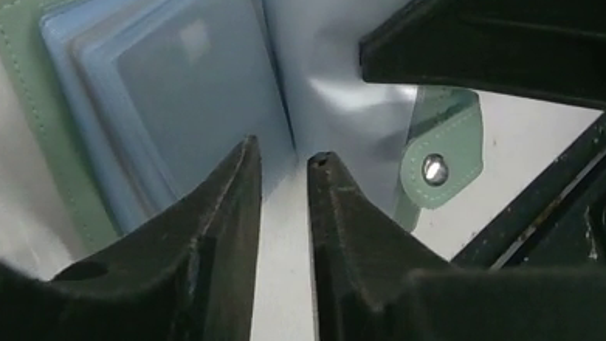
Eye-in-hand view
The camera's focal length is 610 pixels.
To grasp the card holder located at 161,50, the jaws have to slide left.
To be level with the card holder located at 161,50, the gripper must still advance 4.0 cm.
